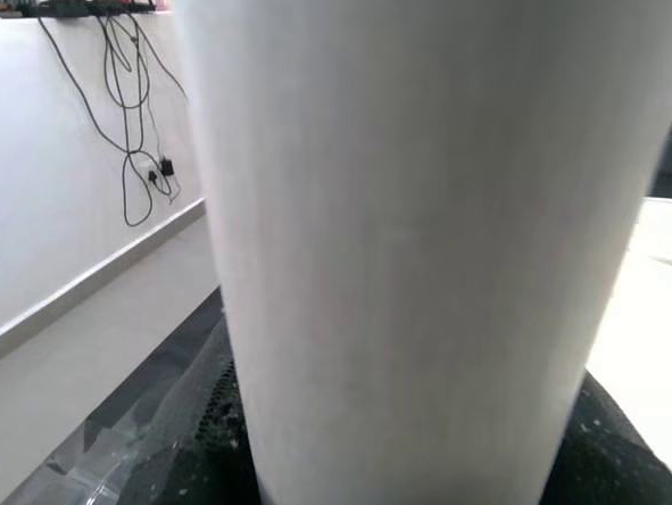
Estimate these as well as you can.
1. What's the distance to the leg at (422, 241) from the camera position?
43 mm.
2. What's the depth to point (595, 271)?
48 mm.
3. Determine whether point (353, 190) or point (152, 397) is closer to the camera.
Point (353, 190).
